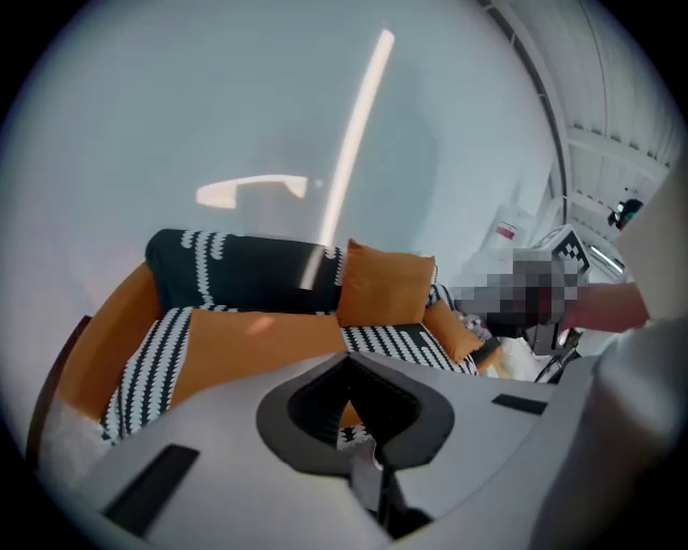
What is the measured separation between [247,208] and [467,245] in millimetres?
1405

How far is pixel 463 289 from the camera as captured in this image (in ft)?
3.983

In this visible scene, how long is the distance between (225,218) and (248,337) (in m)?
0.473

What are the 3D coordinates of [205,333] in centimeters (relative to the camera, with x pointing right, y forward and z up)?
(-35.8, 32.5, -15.0)

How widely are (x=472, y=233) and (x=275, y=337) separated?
1381 millimetres

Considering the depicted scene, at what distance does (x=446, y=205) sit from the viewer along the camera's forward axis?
81.4 centimetres

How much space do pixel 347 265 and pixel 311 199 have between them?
30.9 cm

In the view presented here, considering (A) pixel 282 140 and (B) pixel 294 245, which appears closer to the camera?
(A) pixel 282 140

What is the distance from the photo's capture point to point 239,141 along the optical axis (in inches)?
15.82

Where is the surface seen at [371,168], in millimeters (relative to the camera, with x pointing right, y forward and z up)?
(106, 599, 446)

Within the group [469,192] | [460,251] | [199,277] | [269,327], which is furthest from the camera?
[460,251]

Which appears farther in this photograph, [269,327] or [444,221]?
[444,221]

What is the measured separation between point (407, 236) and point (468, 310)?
22.16 inches

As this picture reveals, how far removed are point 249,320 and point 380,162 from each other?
0.754m

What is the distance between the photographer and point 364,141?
1.738ft

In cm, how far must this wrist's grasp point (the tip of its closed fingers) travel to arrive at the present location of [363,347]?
58.3

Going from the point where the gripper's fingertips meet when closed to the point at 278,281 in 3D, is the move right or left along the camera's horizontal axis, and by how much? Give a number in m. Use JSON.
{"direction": "left", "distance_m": 0.288}

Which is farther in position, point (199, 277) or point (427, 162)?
point (427, 162)

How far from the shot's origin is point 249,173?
0.479 metres

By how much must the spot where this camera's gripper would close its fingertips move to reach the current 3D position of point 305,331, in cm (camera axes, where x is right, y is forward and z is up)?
(-13.6, 38.4, -12.7)

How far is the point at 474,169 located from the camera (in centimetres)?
72.2

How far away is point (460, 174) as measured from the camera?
2.364 feet

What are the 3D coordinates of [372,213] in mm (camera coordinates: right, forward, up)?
(123, 718, 287)

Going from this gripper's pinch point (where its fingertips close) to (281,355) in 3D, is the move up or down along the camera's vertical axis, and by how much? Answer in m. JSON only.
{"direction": "down", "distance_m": 0.155}

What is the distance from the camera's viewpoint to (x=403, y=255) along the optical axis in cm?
73.1

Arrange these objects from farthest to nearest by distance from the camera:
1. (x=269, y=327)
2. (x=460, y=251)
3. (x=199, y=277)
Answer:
(x=460, y=251), (x=199, y=277), (x=269, y=327)

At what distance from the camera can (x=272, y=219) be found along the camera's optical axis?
0.599 m
